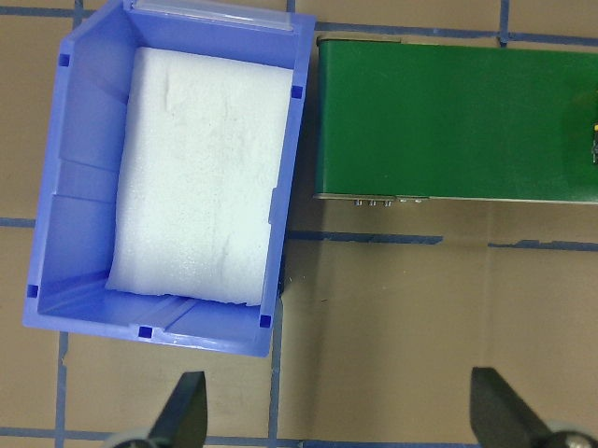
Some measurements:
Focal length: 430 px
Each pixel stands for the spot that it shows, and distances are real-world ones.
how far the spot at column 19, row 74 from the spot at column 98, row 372 34.9 centimeters
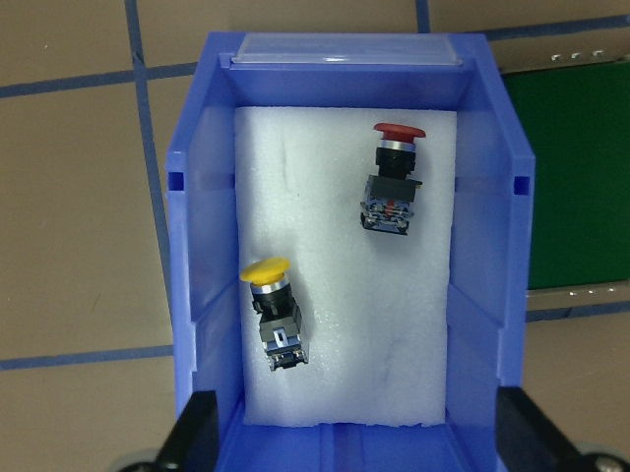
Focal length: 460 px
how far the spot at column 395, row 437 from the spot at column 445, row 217 18.0 centimeters
